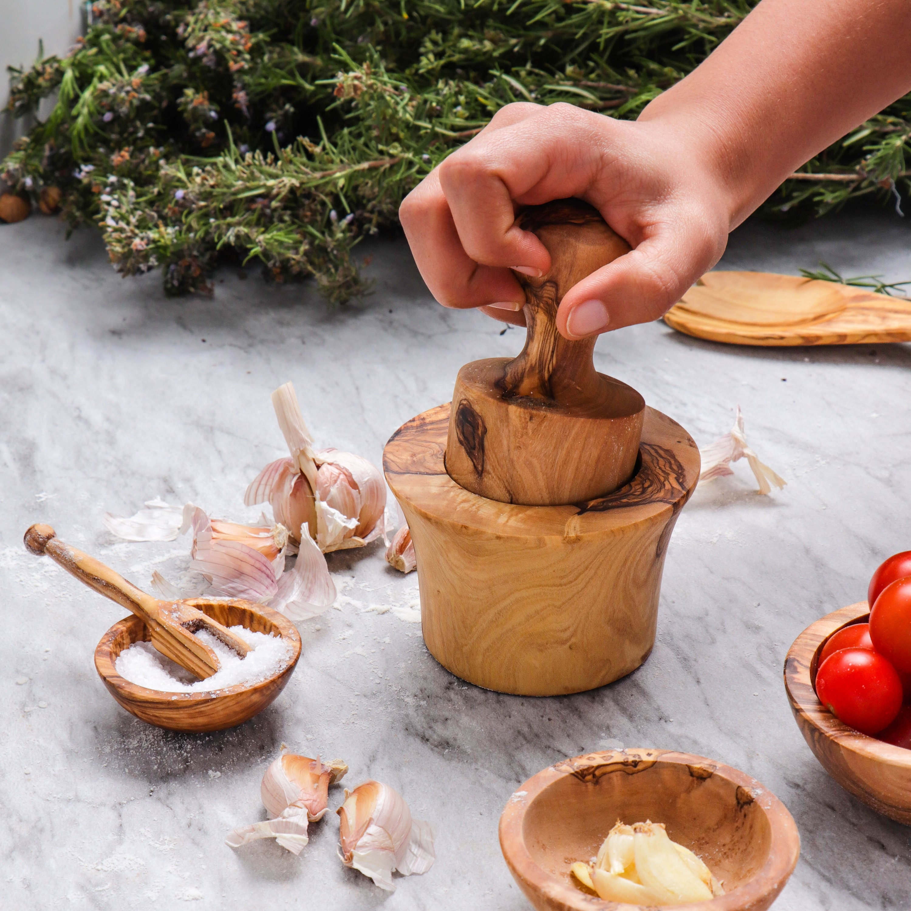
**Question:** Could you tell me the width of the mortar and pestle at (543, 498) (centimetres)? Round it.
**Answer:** 10

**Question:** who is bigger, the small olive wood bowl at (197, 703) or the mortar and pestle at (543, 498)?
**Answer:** mortar and pestle

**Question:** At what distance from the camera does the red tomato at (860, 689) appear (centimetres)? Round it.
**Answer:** 45

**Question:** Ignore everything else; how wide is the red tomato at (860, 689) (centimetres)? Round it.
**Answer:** 3

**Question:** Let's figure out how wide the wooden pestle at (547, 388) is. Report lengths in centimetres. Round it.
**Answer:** 6

